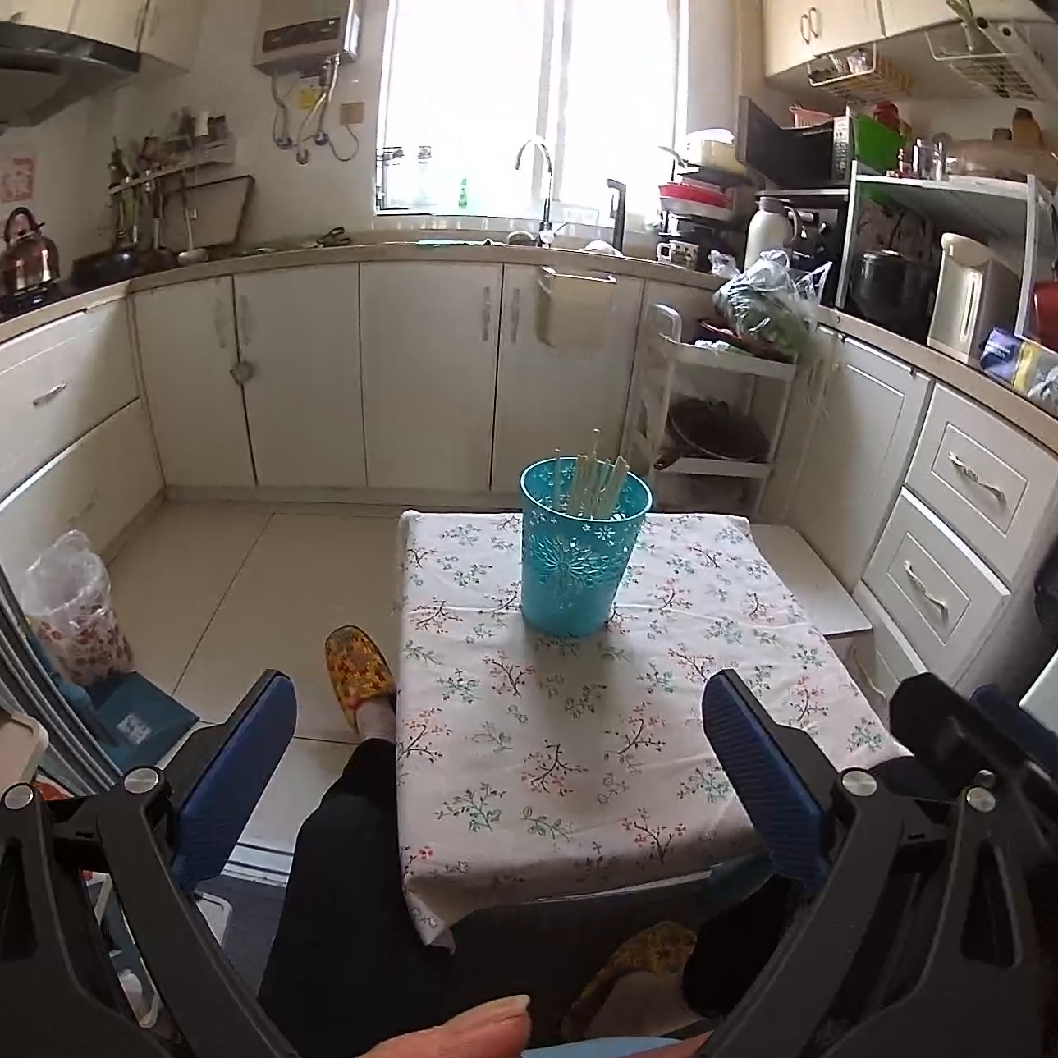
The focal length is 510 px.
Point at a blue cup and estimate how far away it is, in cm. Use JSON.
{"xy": [574, 560], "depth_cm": 47.6}
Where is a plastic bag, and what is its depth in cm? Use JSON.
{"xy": [771, 304], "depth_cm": 95.1}
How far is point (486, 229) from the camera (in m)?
1.565
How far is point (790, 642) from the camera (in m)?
0.531
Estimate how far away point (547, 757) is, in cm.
40.9
